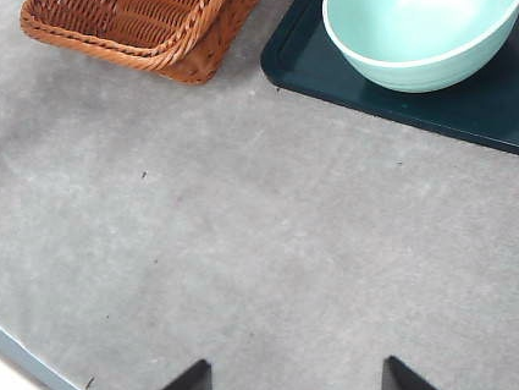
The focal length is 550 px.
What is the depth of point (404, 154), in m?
0.354
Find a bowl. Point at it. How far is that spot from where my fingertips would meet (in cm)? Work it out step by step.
Where the fingertips would meet: pixel (298, 376), depth ~ 12.3 cm
Bowl: pixel (425, 15), depth ~ 38.3 cm
Ahead = object depth - fingertip depth = 38.3 - 12.3 = 26.0 cm
Right of the fingertips ~ 9.0 cm
Down from the fingertips ~ -18.8 cm
Distance = sqrt(ahead**2 + right**2 + down**2) = sqrt(26.0**2 + 9.0**2 + (-18.8)**2) = 33.3 cm
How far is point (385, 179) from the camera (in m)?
0.352
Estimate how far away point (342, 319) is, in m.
0.324
